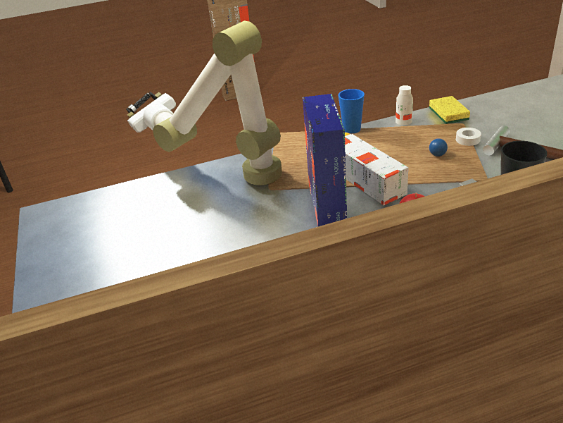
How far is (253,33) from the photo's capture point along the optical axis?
1179 millimetres

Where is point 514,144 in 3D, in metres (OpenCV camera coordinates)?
(0.488, -0.139, 1.188)

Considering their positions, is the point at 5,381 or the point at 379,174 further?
the point at 379,174

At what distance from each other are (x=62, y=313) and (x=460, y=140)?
4.056 feet

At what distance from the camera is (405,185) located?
1230 mm

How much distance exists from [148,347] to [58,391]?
0.059 metres

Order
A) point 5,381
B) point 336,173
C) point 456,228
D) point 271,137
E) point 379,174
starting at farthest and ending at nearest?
point 271,137 > point 379,174 > point 336,173 > point 456,228 > point 5,381

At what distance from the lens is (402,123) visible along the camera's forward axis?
59.42 inches

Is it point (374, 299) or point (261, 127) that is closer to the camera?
point (374, 299)

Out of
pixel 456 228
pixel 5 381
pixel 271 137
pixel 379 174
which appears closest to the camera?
pixel 5 381

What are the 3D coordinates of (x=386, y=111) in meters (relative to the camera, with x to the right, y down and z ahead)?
(0.536, -0.507, 2.894)

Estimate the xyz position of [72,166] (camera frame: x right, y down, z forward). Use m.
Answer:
(-1.001, -0.214, 2.724)

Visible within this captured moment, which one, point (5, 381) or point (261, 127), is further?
point (261, 127)

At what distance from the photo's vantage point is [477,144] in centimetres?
139.8

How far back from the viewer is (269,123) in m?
1.298

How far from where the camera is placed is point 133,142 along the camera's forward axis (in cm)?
286.7

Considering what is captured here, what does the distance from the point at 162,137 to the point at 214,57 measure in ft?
0.822

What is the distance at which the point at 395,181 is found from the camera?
47.56 inches

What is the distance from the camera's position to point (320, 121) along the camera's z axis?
42.91 inches

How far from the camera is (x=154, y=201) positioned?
132.1cm

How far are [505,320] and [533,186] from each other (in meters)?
0.129

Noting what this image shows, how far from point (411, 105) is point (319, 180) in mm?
500

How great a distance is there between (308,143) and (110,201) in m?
0.502
